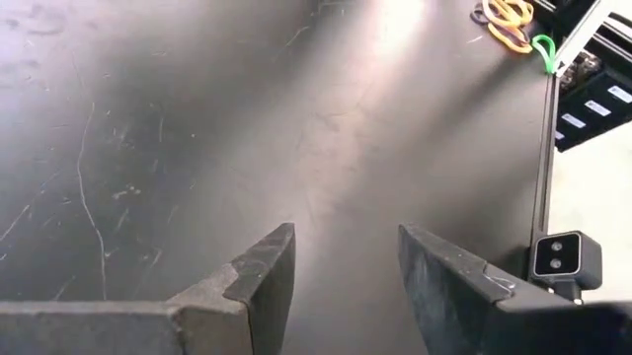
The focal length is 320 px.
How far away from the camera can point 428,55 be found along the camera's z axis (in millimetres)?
400

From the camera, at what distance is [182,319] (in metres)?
0.035

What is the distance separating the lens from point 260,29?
1.110ft

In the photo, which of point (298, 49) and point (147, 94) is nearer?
point (147, 94)

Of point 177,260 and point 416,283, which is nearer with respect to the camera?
point 416,283

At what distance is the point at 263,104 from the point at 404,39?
0.214 meters

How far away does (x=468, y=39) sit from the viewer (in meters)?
0.438

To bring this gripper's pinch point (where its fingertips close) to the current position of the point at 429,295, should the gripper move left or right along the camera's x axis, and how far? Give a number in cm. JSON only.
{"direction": "right", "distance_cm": 1.9}

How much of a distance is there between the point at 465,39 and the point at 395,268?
0.341 m

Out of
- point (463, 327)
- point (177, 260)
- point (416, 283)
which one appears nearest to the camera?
point (463, 327)

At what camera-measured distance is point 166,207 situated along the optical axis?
24.5cm

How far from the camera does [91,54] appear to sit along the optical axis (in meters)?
0.274

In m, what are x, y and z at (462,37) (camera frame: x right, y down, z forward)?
(0.198, -0.197, 0.436)

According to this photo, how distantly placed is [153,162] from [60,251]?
3.40 inches

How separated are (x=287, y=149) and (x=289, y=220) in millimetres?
67

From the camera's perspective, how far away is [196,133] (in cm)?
27.4

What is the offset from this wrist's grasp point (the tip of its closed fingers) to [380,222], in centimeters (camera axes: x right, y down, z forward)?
(4.7, 1.9, 18.3)

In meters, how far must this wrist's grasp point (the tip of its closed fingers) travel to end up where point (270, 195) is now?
0.170

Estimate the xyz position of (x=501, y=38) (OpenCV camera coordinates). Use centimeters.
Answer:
(26.4, -20.6, 45.8)

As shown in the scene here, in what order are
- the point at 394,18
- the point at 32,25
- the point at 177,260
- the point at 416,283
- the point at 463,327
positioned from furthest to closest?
the point at 394,18
the point at 32,25
the point at 177,260
the point at 416,283
the point at 463,327

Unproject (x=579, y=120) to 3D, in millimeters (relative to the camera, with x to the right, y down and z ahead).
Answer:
(494, -114, 599)

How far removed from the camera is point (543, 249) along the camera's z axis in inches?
12.18

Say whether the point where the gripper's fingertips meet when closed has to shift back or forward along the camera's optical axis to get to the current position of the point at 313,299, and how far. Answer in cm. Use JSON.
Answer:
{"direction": "forward", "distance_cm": 14.1}

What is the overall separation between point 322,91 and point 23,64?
253 mm

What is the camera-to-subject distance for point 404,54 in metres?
0.388

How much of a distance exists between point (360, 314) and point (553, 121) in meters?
0.374

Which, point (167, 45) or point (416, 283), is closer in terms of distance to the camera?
point (416, 283)
